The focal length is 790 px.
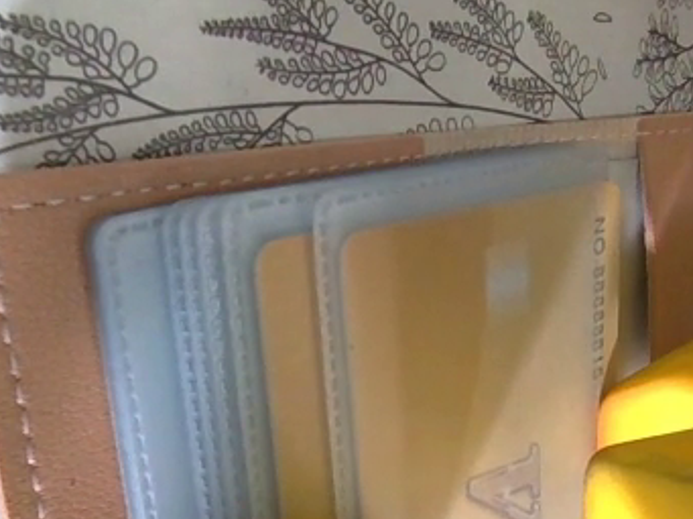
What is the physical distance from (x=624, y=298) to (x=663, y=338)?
13 mm

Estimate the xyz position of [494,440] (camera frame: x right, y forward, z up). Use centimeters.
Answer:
(2.1, 10.9, -2.5)

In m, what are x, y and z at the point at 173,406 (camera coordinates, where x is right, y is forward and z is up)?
(-0.018, 0.083, -0.015)

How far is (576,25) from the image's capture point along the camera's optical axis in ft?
0.418

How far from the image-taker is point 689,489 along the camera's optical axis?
3.24 inches

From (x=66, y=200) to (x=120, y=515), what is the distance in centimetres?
3.4

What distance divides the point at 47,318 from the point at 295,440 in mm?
30

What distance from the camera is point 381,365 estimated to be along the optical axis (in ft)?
0.316

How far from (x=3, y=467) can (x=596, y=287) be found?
0.084 m

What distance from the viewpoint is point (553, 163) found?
11.1 cm

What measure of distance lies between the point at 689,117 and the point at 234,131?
8.0cm

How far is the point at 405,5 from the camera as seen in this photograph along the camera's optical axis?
4.18 inches

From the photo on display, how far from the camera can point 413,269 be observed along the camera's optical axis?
3.85 inches

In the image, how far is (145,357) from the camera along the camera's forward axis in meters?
0.081

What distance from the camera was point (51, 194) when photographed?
0.257 feet

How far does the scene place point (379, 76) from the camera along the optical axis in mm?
105

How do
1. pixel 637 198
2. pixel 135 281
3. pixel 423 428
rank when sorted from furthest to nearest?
pixel 637 198, pixel 423 428, pixel 135 281

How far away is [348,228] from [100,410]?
0.033m

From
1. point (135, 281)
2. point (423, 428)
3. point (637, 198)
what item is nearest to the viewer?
point (135, 281)

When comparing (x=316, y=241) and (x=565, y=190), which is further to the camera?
(x=565, y=190)

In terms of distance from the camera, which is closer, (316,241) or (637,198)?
(316,241)

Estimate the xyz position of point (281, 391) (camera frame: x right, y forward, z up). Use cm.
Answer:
(-0.7, 8.9, -1.5)

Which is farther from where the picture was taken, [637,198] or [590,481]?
[637,198]
